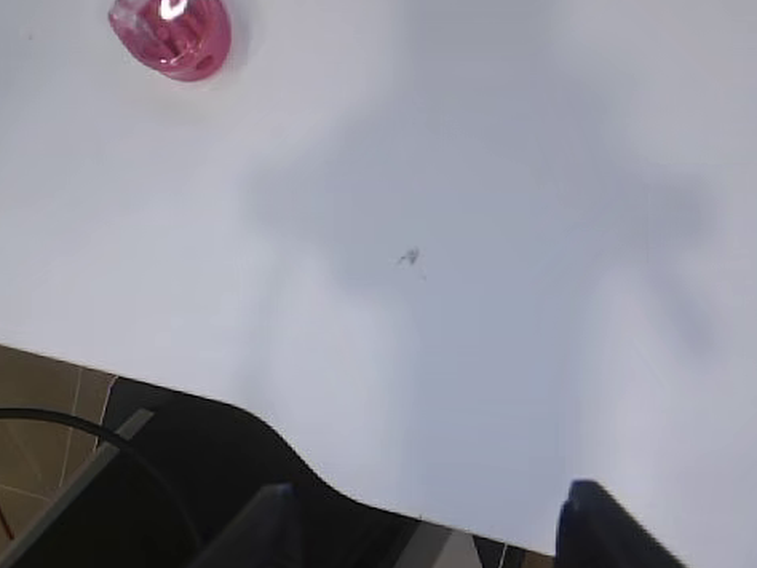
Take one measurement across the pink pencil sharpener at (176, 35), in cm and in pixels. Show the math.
Physical span ≈ 4.0 cm
Opposite edges: (117, 35), (230, 35)
Span in pixels = 230 − 117 = 113 px
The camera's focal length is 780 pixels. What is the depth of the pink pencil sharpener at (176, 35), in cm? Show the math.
Distance from the camera = focal length × physical span / span in pixels = 780 × 4.0 / 113 = 27.6 cm
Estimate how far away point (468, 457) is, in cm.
29.6
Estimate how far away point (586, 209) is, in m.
0.282
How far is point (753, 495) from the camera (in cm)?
28.0
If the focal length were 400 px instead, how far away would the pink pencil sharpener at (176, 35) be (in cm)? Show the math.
Distance from the camera = focal length × physical span / span in pixels = 400 × 4.0 / 113 = 14.2 cm
